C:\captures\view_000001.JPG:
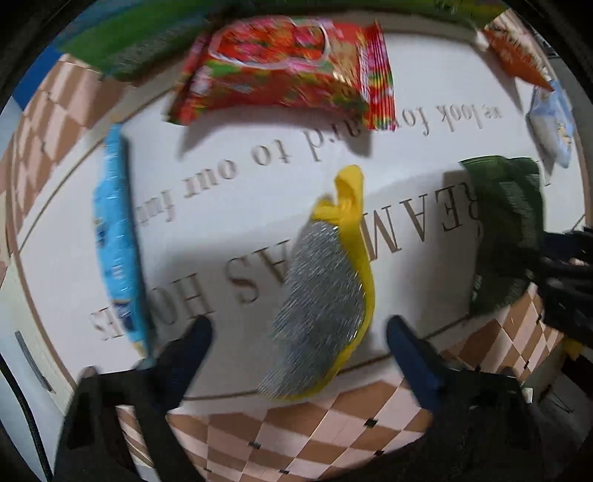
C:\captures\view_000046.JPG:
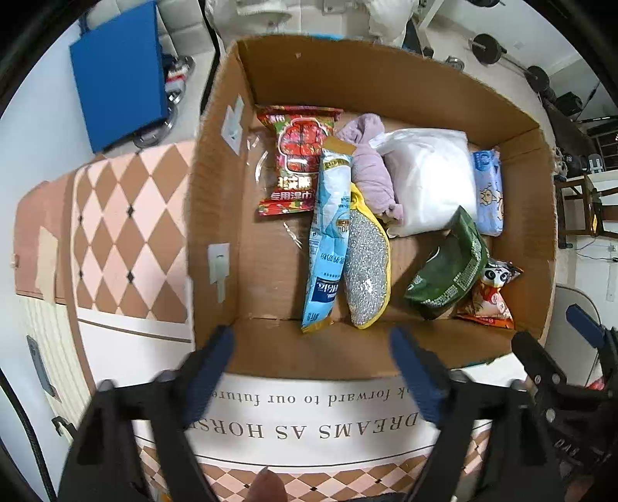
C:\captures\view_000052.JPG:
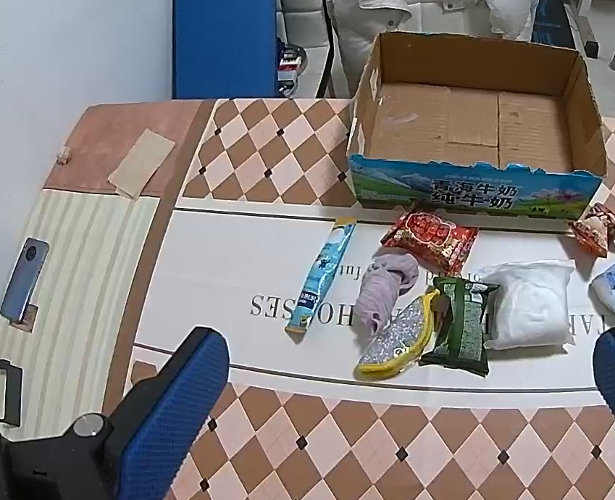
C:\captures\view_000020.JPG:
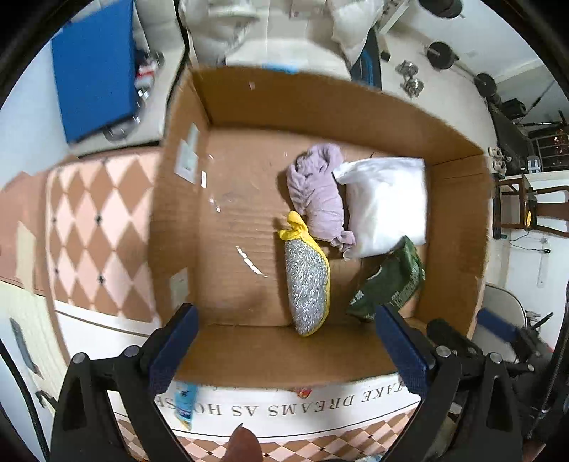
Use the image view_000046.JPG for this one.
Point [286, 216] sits 0.236 m from the camera.
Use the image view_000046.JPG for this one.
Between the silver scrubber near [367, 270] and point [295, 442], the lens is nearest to the silver scrubber near [367, 270].
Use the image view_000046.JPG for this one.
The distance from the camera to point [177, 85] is 0.459 m.
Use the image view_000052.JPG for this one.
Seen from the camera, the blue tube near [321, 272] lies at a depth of 0.576 m.
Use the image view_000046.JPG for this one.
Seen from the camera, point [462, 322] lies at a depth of 0.232 m.
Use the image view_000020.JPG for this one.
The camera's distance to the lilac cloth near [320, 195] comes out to 0.210 m.
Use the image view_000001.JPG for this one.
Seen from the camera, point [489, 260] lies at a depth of 0.109 m.
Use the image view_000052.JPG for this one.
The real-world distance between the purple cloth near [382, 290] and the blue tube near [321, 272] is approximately 0.085 m.
